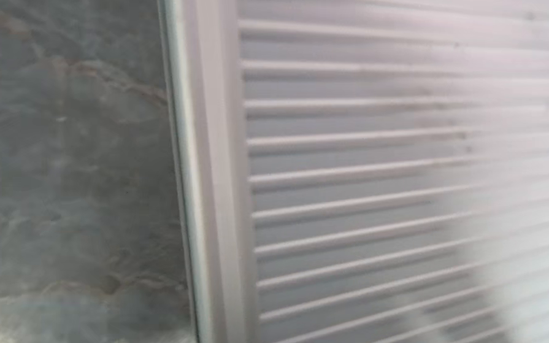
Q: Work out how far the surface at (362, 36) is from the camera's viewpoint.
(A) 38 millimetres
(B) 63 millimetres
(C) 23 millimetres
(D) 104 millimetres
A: (B)
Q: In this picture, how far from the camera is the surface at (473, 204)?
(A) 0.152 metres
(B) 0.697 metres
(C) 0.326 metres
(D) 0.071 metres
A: (D)
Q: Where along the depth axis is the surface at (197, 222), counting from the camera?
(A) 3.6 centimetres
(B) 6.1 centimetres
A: (B)
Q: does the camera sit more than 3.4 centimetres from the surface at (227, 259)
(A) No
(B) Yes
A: (B)
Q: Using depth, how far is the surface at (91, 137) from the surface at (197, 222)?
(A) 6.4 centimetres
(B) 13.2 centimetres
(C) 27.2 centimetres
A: (A)
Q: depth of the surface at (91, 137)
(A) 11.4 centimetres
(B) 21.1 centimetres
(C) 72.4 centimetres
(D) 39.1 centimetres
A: (A)
